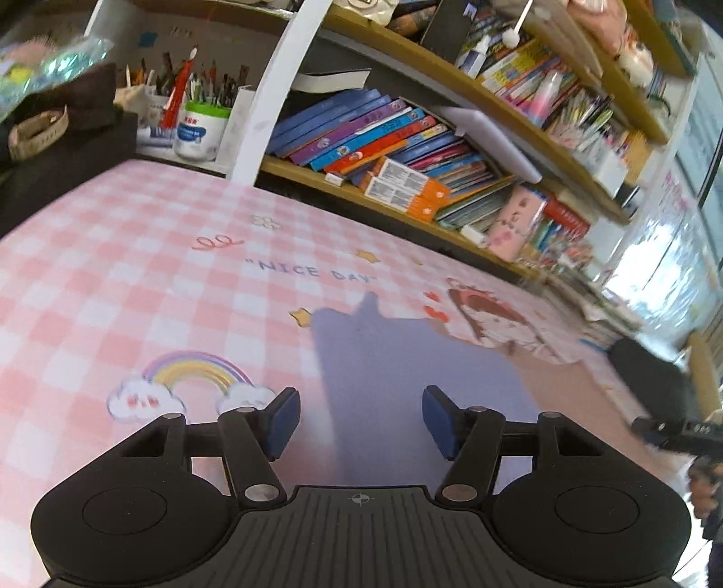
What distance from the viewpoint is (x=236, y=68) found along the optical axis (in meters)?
0.55

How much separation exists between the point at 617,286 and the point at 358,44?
156.1cm

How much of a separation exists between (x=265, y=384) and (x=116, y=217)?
240 millimetres

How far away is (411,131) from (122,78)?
0.62 metres

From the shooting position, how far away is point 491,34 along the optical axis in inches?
17.83

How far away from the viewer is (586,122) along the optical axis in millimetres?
530

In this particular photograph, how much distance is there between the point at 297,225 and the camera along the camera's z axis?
0.44 meters

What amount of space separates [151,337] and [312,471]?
0.13 m

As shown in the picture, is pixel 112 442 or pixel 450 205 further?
pixel 450 205

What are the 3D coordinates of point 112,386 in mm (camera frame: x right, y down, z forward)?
(-131, 39, 141)

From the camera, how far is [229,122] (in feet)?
1.60

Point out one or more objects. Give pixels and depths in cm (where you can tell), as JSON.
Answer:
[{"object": "dusty pink garment", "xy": [565, 385]}, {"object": "bookshelf", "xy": [407, 145], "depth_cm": 59.1}, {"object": "pink checked tablecloth", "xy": [136, 272], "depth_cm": 21.9}, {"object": "lavender garment", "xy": [407, 362], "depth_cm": 28.3}, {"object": "white jar", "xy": [199, 131], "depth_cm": 46.8}]

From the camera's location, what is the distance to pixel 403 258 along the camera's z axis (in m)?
0.51

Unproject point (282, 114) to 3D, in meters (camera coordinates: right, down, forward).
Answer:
(-0.145, -0.360, 0.530)

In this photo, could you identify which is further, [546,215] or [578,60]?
[546,215]

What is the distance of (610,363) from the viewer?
2.044ft

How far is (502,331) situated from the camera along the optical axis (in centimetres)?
44.9

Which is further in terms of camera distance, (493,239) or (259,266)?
(493,239)
